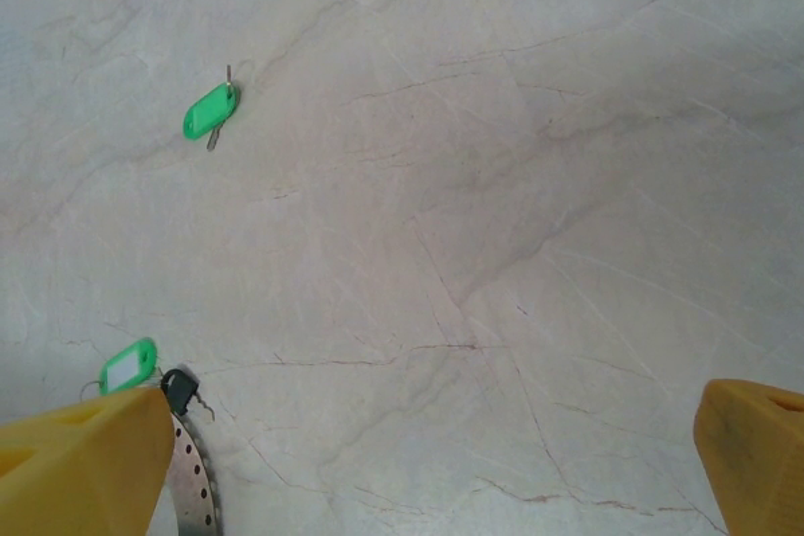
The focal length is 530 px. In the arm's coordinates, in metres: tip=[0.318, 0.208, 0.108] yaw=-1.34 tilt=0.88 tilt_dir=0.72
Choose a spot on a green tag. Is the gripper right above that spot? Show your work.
Green tag: at (216, 106)
Where the gripper would land: (576, 393)
Error right in the image ≈ -0.186 m
Error up in the image ≈ 0.153 m
Image right, in the arm's axes = (cos(yaw), sin(yaw)) = (cos(-1.34), sin(-1.34)) = (0.229, -0.973)
Image up, in the arm's axes = (-sin(yaw), cos(yaw)) = (0.973, 0.229)
Move = error right × image right + error up × image up = -0.186 × (0.229, -0.973) + 0.153 × (0.973, 0.229) = (0.106, 0.216) m
Target = tip + move = (0.318, 0.208) + (0.106, 0.216) = (0.424, 0.424) m
Length of the move = √(0.106² + 0.216²) = 0.241 m
Lined up (within 0.02 m)? 0.241 ≥ 0.02, so no
